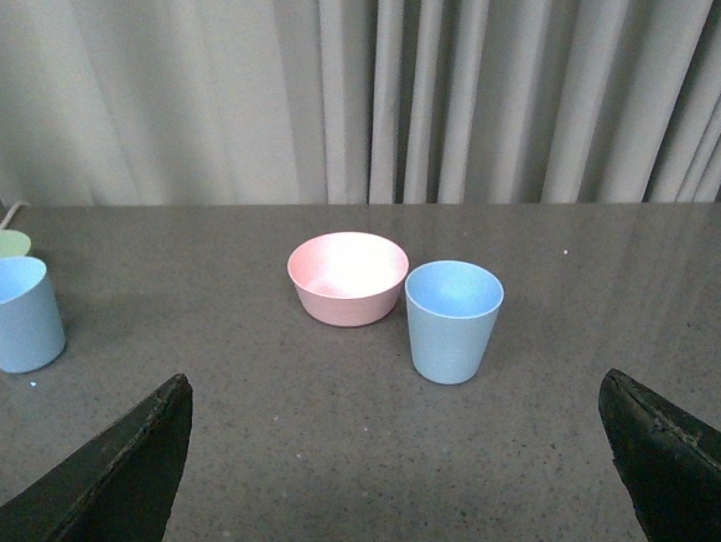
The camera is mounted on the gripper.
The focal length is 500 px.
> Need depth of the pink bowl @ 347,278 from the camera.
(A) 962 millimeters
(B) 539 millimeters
B
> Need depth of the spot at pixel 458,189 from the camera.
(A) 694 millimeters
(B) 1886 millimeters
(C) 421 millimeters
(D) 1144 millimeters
A
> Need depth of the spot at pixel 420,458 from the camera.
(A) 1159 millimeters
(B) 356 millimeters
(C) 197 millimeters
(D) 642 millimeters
B
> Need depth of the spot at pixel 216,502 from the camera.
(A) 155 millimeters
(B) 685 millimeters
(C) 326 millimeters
C
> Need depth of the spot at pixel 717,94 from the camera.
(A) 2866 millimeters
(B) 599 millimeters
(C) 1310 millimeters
B
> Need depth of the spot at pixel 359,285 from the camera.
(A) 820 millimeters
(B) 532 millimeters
B
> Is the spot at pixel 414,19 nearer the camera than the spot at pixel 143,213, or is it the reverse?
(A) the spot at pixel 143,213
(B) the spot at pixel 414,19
B
